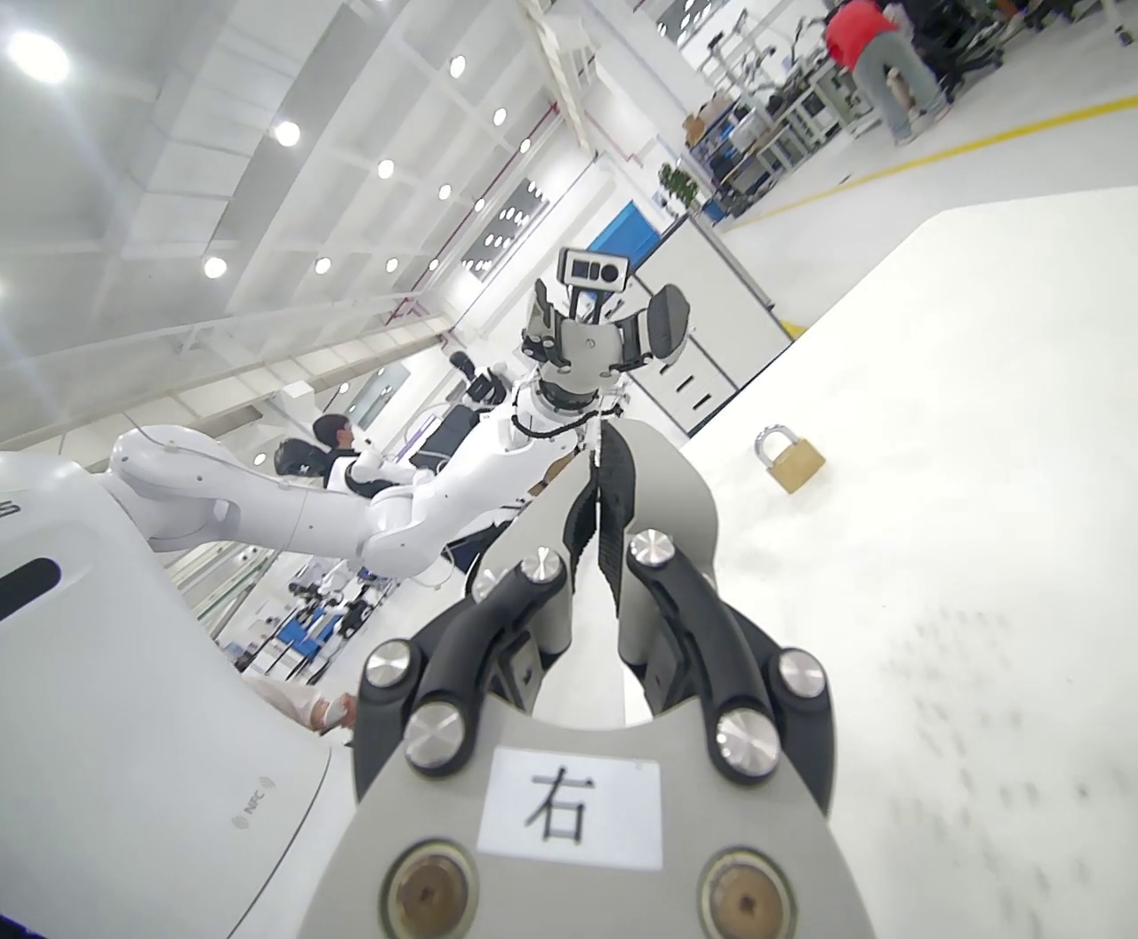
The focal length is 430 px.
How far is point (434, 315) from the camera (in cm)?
644.0
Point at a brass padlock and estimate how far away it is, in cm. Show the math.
Position in the image: (800, 461)
Edge pixels: (769, 472), (802, 439)
Size in the image = √((802 − 769)² + (472 − 439)²) = 47 px
Actual size ≈ 4.1 cm
Depth = focal length × actual size / size in the image = 430 × 4.1 / 47 = 37.5 cm
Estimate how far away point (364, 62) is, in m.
3.181
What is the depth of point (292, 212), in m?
3.748
